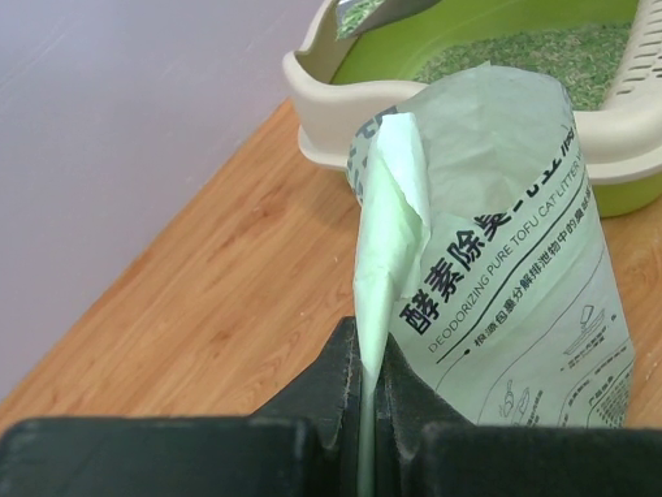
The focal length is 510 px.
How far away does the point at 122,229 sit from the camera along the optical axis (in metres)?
0.69

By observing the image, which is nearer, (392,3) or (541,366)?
(541,366)

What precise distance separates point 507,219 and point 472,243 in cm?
1.5

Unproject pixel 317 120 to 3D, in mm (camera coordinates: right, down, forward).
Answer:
(-10, -109, 442)

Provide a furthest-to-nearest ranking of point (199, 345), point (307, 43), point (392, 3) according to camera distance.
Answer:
1. point (199, 345)
2. point (307, 43)
3. point (392, 3)

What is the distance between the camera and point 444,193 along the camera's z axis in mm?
154

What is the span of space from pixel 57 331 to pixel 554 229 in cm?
68.5

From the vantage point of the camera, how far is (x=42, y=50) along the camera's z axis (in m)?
0.56

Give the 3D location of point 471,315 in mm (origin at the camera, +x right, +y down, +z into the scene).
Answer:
(46, 22, 161)

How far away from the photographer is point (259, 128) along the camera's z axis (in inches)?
29.05

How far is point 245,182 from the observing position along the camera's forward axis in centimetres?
67.8

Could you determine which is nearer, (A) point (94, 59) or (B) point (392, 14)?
(B) point (392, 14)

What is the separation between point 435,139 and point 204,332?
442mm

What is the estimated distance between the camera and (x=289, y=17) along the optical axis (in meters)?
0.71

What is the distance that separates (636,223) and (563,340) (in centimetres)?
23.4

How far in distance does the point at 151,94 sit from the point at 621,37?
20.61 inches

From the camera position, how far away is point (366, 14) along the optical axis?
1.246 feet

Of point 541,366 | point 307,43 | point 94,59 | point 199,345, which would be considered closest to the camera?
point 541,366

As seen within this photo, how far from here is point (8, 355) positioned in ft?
2.17

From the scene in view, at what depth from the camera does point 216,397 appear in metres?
0.49

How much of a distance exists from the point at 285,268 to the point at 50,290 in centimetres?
32.8

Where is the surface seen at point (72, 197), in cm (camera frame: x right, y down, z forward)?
(-30.9, -6.1, 63.5)

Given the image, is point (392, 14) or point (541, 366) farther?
point (392, 14)
